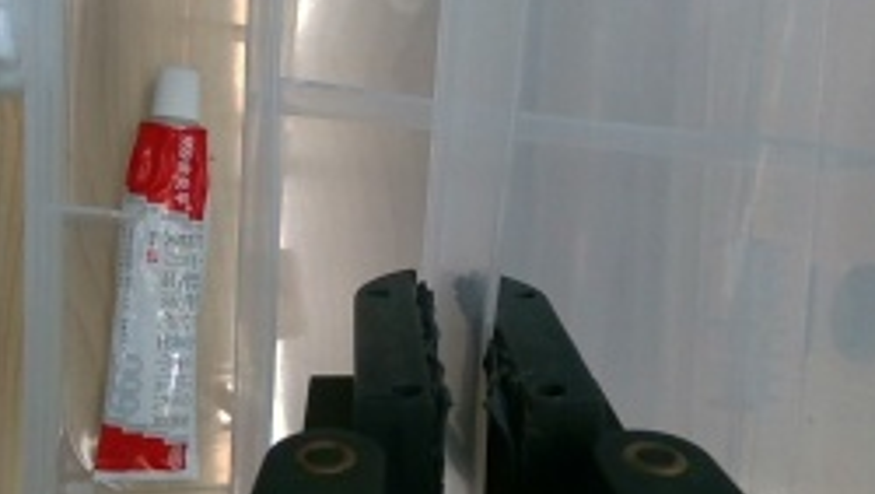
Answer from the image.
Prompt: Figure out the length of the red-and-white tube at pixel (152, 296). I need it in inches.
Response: approx. 5.1 inches

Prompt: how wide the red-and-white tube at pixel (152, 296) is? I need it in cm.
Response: approx. 2.7 centimetres

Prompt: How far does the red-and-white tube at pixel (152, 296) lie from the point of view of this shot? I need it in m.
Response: approx. 0.238 metres

